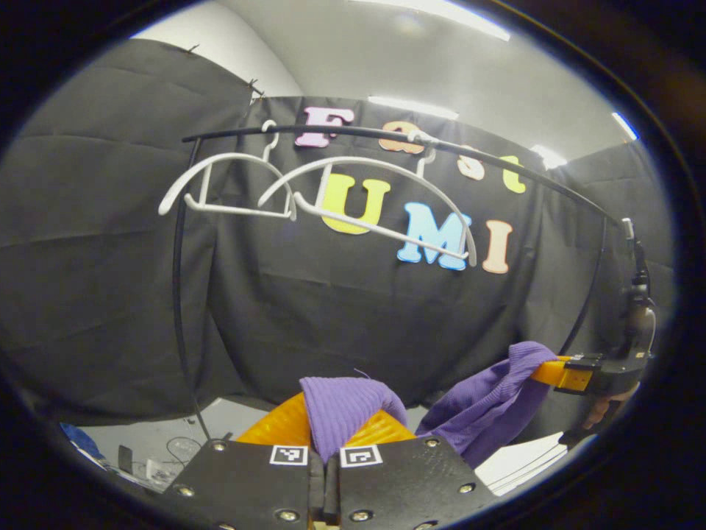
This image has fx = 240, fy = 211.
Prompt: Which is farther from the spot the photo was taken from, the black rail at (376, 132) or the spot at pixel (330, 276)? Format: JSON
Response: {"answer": "spot at pixel (330, 276)"}

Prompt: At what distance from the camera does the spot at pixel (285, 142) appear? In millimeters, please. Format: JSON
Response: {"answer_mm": 1159}

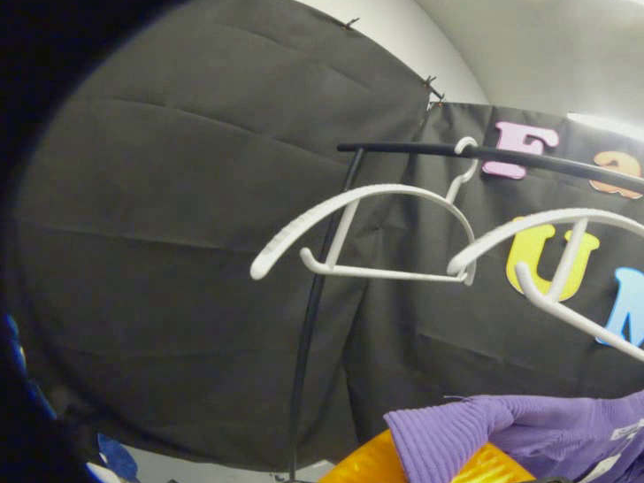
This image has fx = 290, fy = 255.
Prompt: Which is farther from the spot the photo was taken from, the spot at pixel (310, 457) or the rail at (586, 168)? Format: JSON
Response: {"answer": "spot at pixel (310, 457)"}

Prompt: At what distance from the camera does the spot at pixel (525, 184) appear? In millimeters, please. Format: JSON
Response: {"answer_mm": 937}

